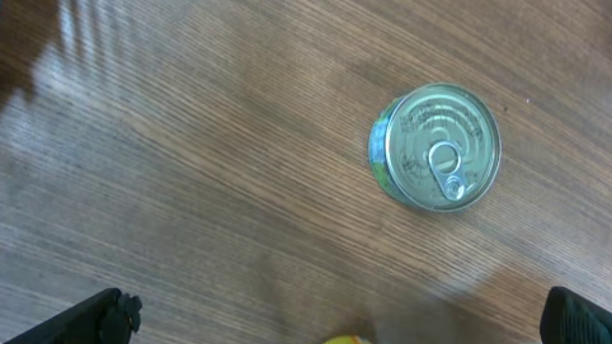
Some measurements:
What's the camera depth reading for point [561, 80] in centimetres? Number only.
=> 29.0
depth of point [276, 95]
[centimetres] Number only.
=> 25.1
Point [132, 249] is how far from the camera in centimetres? Number only.
=> 23.7
What is the distance between the camera and point [206, 64] in centimetres? Number only.
=> 24.4
Which object, point [170, 277] or point [522, 145], has more distance to the camera?
=> point [522, 145]
Tell me how far into the scene point [283, 323] sits, measured from the camera. [centimetres] Number only.
=> 25.2
